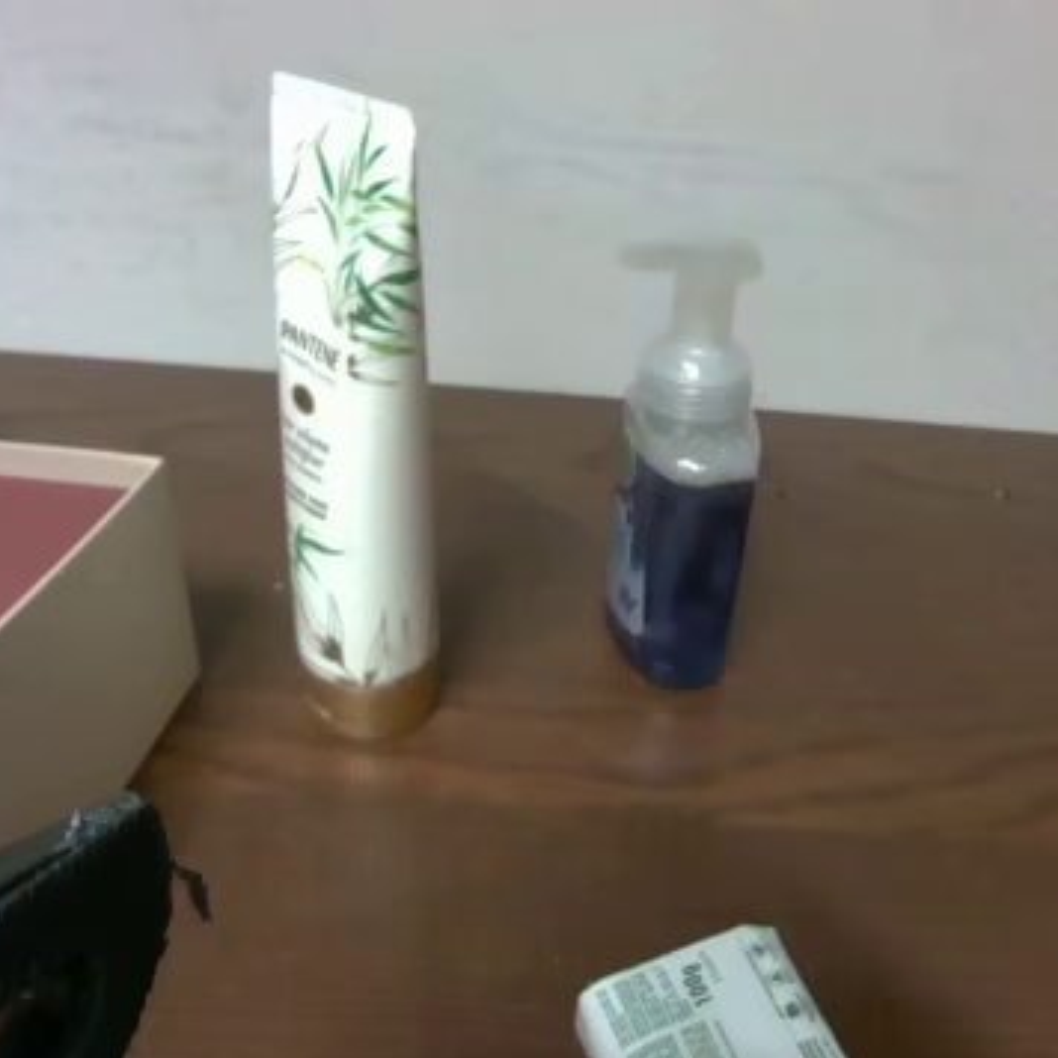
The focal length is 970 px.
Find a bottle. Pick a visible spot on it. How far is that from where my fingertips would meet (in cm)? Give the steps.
Where the fingertips would meet: pixel (619, 884), depth ≈ 9.5 cm
Bottle: pixel (693, 441), depth ≈ 34.0 cm
Forward = object depth - fingertip depth = 34.0 - 9.5 = 24.5 cm
Right of the fingertips ≈ 2.6 cm
Down from the fingertips ≈ -6.6 cm
Distance = sqrt(forward^2 + right^2 + down^2) = sqrt(24.5^2 + 2.6^2 + (-6.6)^2) = 25.5 cm
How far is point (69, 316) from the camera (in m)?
0.587
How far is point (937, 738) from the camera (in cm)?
36.8
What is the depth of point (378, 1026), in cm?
25.3
